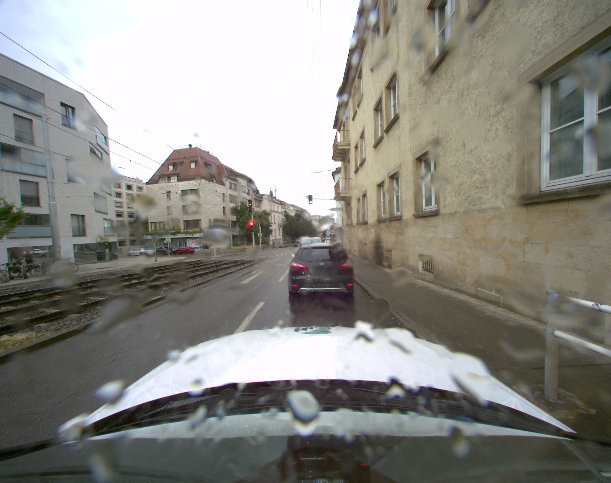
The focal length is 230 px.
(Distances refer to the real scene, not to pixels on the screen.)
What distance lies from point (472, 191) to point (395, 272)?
4.75 m

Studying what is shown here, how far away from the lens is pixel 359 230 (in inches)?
644

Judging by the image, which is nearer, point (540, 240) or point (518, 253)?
point (540, 240)

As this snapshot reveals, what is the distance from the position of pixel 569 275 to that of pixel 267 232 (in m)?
64.4

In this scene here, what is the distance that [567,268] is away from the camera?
3131 mm

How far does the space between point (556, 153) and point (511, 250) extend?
1.70m

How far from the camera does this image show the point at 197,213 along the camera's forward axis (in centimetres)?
4752

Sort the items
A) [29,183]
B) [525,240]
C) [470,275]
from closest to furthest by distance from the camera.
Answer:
[525,240]
[470,275]
[29,183]

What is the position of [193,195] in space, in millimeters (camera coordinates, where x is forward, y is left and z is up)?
(47866, 24301, 9139)

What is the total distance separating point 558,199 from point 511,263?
1233 millimetres

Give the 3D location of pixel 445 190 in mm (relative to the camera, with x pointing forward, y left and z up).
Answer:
(5824, -3453, 1257)

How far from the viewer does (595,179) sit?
2.93 meters

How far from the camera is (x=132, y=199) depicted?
6996 cm

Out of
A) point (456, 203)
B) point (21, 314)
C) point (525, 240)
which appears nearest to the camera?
point (525, 240)

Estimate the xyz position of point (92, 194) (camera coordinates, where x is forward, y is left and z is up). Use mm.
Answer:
(26213, 24959, 5160)

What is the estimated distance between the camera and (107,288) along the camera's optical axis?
27.0ft

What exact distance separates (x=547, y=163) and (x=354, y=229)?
14812 mm

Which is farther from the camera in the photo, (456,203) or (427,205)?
(427,205)

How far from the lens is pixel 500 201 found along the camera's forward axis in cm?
417

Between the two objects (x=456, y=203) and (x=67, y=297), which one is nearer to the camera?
(x=456, y=203)

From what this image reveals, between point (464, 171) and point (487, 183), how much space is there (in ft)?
2.55

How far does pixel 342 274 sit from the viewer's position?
5725 millimetres

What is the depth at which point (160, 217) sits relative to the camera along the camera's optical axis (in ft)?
162
